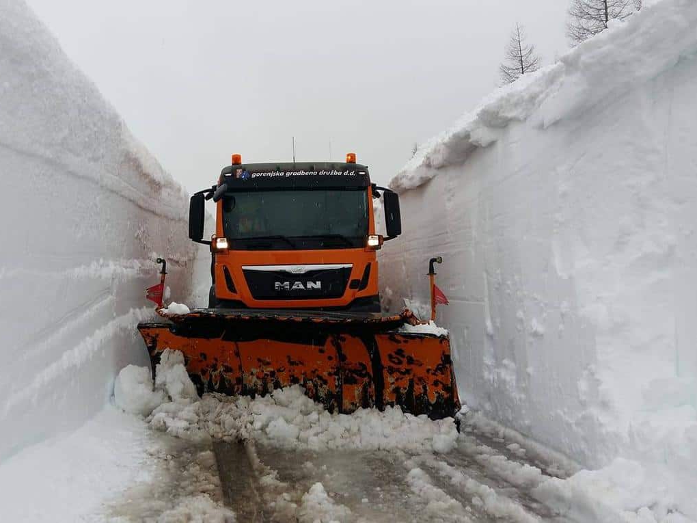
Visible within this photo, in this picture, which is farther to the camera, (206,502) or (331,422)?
(331,422)

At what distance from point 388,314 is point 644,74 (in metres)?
2.95

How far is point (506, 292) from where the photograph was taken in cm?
575

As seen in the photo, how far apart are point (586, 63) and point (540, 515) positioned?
299 cm

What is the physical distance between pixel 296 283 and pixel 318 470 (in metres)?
2.68

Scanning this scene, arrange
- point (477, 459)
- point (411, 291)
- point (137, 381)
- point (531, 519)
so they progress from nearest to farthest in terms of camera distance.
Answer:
1. point (531, 519)
2. point (477, 459)
3. point (137, 381)
4. point (411, 291)

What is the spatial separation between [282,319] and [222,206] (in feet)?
7.44

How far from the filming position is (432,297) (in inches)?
267

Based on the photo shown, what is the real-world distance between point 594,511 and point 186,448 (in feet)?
9.44

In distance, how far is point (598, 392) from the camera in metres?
3.91

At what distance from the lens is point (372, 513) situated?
3.39 metres

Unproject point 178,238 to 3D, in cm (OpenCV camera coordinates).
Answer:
(-334, -46, 1104)

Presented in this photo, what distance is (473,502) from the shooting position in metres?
3.55

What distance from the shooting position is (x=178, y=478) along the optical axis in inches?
149

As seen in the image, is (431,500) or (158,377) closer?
(431,500)

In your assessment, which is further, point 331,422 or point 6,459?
point 331,422

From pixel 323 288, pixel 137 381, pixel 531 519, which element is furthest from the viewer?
pixel 323 288

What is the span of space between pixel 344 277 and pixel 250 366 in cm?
159

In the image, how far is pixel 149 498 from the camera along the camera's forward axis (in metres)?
3.43

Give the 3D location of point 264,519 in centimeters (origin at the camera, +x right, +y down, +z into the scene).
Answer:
(-48, 147, 323)

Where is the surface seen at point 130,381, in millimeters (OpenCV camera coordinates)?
(-2049, 1134, 5244)

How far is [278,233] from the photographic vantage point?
6.66 meters

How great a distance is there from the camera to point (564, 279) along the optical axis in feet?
14.9
